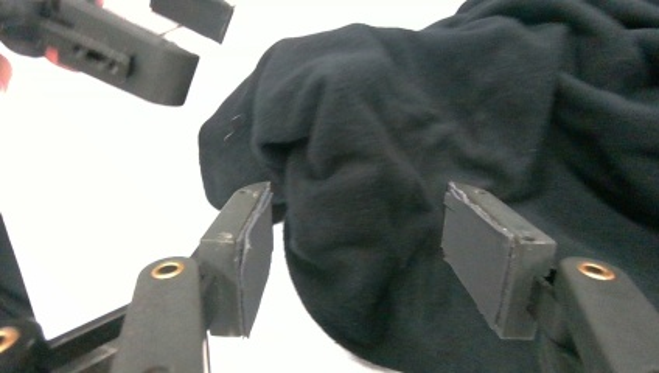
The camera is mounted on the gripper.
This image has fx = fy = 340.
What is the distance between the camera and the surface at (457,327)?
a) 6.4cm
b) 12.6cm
b
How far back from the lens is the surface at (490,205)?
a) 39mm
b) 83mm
b
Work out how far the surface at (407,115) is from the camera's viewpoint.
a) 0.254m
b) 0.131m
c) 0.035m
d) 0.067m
b
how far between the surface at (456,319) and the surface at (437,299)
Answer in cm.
1.0cm
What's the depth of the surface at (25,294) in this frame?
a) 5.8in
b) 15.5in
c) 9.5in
a
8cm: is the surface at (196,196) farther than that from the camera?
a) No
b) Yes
b
